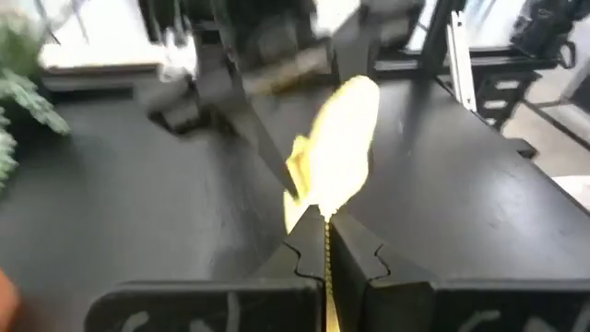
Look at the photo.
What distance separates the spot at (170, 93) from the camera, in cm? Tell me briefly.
The spot at (170, 93) lies at roughly 17.5 centimeters from the camera.
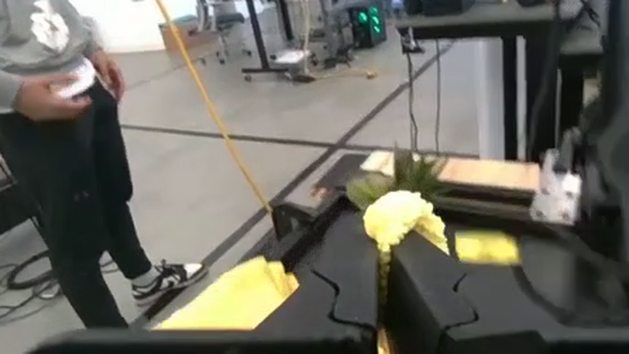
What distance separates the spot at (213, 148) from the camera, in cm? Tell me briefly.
The spot at (213, 148) lies at roughly 341.4 centimeters from the camera.
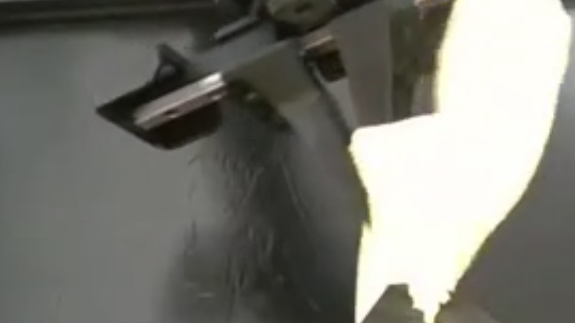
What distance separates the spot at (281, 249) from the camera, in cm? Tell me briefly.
The spot at (281, 249) lies at roughly 32.6 centimeters from the camera.
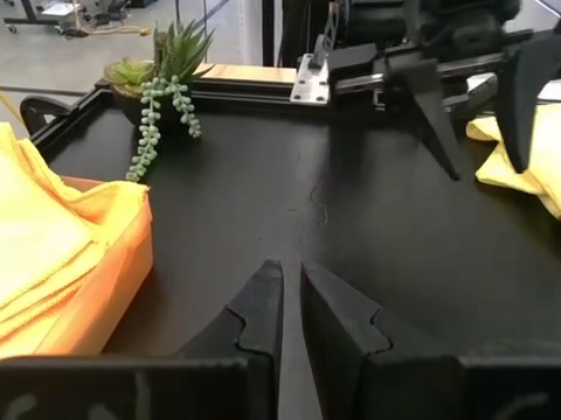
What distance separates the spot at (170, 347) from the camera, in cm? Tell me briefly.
The spot at (170, 347) lies at roughly 26.0 centimeters from the camera.
